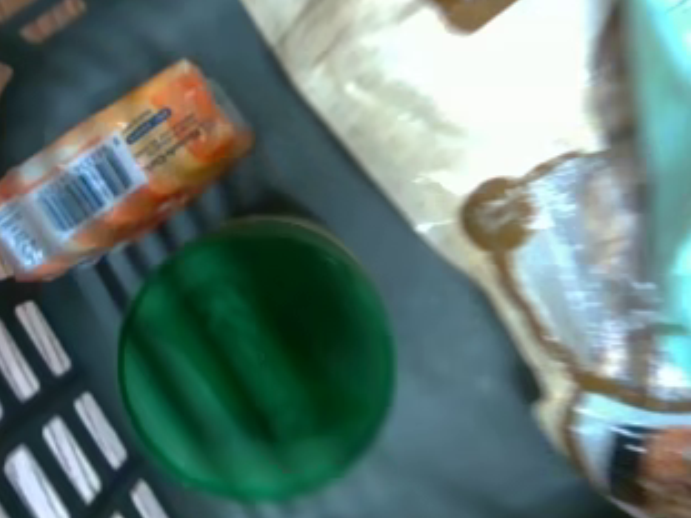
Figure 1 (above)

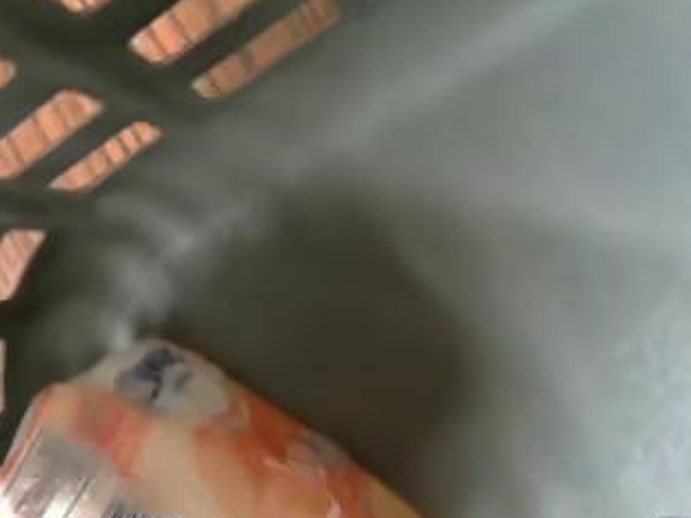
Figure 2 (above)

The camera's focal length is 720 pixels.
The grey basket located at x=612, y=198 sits 5.6 inches from the camera.
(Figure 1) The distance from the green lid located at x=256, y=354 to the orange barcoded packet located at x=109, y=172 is 2.6 inches.
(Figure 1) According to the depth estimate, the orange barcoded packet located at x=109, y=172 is 7.5 inches from the camera.
